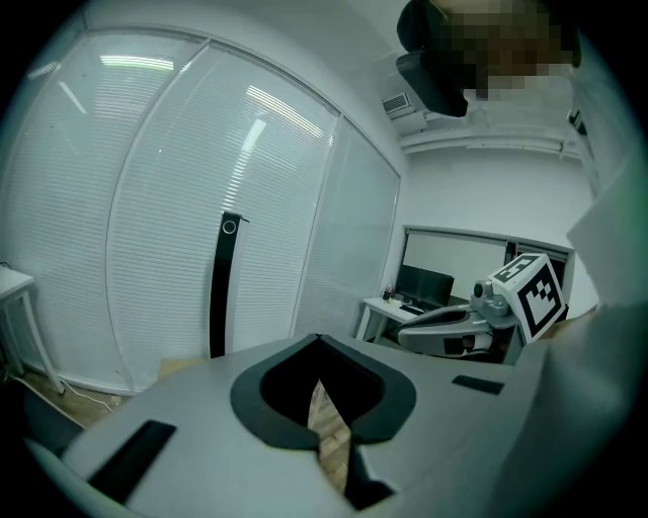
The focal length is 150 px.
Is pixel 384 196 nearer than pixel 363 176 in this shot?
No

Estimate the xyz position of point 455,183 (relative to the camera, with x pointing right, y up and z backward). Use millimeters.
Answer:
(1760, 1009, -1522)

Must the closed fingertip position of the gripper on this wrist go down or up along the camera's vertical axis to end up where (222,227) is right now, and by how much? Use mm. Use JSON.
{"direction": "up", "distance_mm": 168}

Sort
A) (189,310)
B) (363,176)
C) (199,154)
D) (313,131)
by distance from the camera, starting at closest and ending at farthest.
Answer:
(199,154)
(189,310)
(313,131)
(363,176)

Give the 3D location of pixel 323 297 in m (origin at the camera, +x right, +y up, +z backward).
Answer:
(0.010, -0.322, -1.253)

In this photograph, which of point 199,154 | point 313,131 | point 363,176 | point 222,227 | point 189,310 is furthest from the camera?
point 363,176

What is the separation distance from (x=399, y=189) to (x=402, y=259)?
0.986 m

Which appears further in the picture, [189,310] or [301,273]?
[301,273]

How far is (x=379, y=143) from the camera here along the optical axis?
1.433 metres

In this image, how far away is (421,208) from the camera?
1.842m

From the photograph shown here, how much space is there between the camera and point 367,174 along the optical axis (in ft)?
4.459

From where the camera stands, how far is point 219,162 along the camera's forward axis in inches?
24.50

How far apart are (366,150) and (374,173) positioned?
252mm

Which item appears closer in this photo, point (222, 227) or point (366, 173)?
point (222, 227)

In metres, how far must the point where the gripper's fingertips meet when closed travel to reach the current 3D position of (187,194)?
0.877

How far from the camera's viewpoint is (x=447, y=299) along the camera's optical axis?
4.272 ft

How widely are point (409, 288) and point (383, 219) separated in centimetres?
88.7

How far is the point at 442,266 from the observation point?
166.3 centimetres

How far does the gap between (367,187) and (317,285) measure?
1.050 metres

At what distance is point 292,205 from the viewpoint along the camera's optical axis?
94.1cm

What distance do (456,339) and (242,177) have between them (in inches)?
38.70

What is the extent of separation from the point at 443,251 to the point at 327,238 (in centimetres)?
161.6

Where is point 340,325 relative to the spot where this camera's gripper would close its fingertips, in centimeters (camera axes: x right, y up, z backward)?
(18.0, -61.8, -136.8)

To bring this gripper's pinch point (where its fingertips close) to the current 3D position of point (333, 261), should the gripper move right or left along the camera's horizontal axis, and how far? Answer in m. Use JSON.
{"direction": "right", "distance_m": 0.086}

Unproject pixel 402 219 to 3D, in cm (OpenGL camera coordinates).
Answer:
(112.7, 57.1, -196.8)

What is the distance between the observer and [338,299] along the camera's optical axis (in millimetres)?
1382

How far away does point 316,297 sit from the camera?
3.947ft
